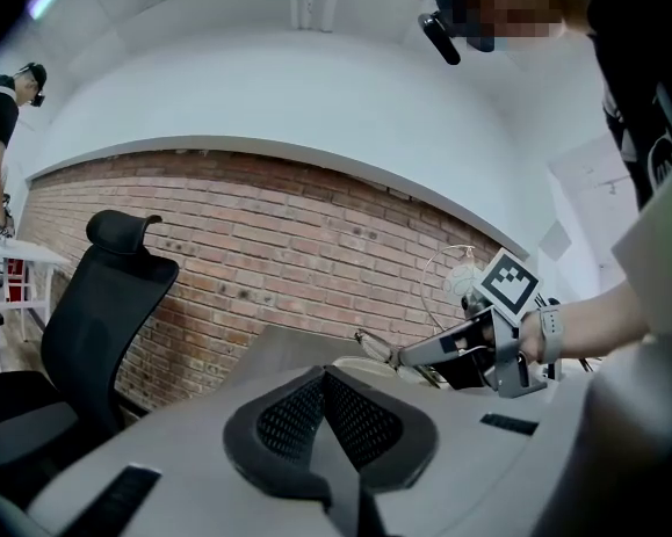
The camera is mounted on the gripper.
- Ranking the point at column 384, row 306 and the point at column 244, row 280 by distance from the camera, which comes out farther? Format: JSON
- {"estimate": "point at column 384, row 306"}
- Compute the norm of the vector from the point at column 286, row 239 to the point at column 244, row 280. Give it in inches. Format: JSON
- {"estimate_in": 9.2}
- Identify the one closer to the camera: the point at column 173, row 324 or the point at column 316, row 405. Format: JSON
- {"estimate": "point at column 316, row 405"}
